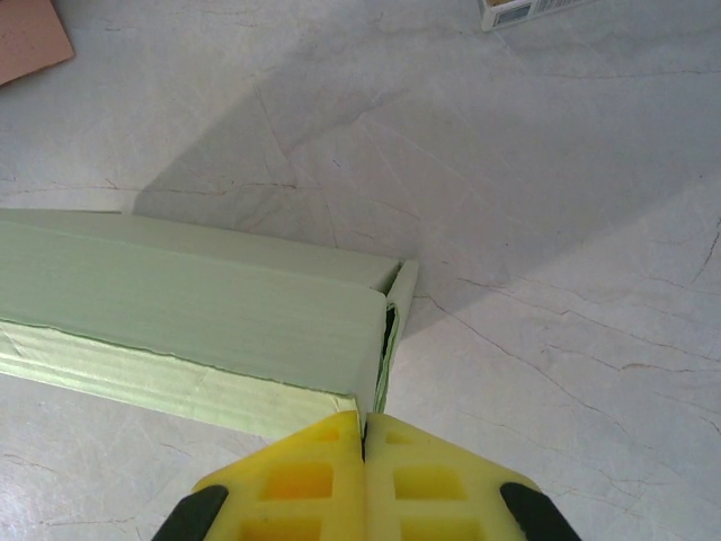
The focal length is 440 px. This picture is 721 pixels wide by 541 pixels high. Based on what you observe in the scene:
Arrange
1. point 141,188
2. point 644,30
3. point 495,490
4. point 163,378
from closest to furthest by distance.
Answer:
point 495,490, point 163,378, point 644,30, point 141,188

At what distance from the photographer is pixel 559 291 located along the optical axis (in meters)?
0.20

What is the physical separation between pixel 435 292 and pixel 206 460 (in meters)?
0.15

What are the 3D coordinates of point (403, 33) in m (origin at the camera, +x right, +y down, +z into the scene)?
(0.022, -0.110, 0.202)

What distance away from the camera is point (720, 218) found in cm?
18.5

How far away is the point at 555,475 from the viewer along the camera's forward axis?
20.1 centimetres

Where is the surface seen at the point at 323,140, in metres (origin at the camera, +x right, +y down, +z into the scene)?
(-0.015, -0.063, 0.210)

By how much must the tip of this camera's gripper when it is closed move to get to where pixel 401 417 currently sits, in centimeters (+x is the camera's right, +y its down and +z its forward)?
(2.1, 3.4, 11.8)

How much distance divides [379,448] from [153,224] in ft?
0.57

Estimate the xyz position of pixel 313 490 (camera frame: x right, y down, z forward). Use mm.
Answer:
(-7, 36, 72)

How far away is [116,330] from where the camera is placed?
106 millimetres

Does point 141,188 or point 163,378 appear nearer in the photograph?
point 163,378

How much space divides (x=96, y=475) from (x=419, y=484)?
0.24 meters

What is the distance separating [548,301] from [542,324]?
1.0 cm

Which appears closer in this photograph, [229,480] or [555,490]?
[229,480]

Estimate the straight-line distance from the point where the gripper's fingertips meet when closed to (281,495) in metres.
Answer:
0.03

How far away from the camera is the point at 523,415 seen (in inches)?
7.95

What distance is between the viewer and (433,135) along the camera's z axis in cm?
20.2

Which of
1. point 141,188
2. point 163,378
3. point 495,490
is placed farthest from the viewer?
point 141,188

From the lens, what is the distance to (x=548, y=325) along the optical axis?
0.20 metres

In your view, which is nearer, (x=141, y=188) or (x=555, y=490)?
(x=555, y=490)

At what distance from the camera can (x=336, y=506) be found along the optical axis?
5.9 centimetres

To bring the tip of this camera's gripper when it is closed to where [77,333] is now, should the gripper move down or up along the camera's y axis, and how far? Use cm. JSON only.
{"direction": "up", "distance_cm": 2.0}

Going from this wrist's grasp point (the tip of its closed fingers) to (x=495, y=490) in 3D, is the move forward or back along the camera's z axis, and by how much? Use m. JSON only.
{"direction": "back", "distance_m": 0.031}

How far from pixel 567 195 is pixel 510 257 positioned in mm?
36

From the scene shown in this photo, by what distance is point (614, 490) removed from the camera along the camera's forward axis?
0.20m

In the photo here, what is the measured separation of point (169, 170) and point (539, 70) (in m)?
0.18
